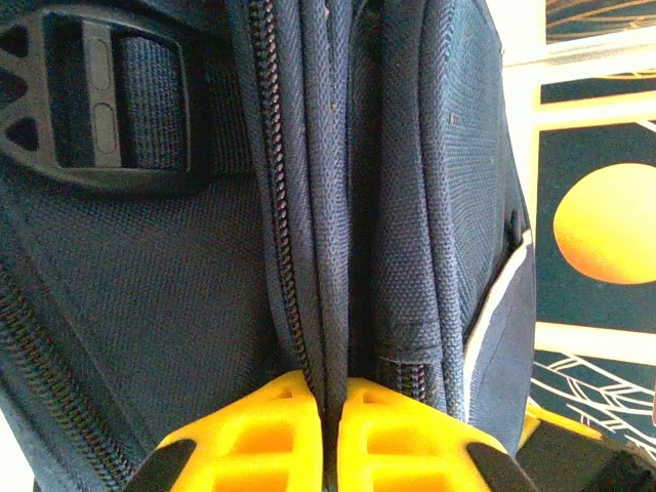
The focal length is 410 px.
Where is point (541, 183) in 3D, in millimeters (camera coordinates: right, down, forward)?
(348, -104, 650)

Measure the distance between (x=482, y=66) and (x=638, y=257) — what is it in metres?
0.590

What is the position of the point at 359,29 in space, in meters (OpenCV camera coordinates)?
(0.007, -0.044, 0.081)

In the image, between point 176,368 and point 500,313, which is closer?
point 176,368

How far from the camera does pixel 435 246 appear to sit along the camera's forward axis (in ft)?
0.280

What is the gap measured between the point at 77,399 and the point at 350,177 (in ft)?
0.251

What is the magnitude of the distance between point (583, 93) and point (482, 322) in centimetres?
65.2

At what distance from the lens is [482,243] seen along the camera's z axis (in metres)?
0.163

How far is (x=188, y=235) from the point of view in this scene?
9.7 centimetres

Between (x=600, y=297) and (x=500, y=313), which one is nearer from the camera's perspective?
(x=500, y=313)

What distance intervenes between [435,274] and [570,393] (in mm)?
662

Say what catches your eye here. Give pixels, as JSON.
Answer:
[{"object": "black strap buckle", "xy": [93, 96]}]

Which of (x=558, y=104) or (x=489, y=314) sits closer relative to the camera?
(x=489, y=314)

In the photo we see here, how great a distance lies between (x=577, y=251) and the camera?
620mm

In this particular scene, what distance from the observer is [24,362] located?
0.268 feet

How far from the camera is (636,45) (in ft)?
1.927

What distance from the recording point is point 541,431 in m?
0.220

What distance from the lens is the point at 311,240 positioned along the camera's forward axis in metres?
0.076
